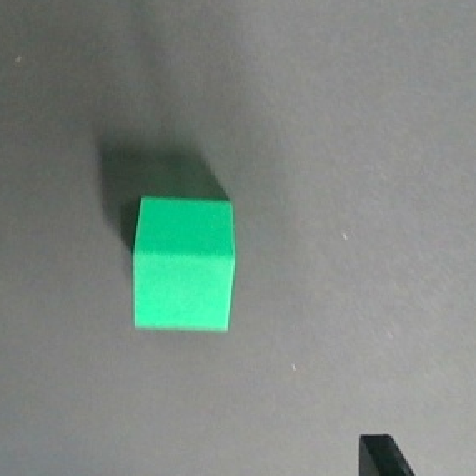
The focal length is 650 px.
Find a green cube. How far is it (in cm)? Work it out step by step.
Pixel: (183, 240)
Opposite edges: (183, 200), (183, 328)
Size in pixels = 328 - 200 = 128 px
Real size ≈ 4.8 cm
Depth = focal length × real size / size in pixels = 650 × 4.8 / 128 = 24.4 cm
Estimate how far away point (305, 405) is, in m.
0.322
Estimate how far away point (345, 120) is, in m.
0.229
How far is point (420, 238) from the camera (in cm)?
26.1
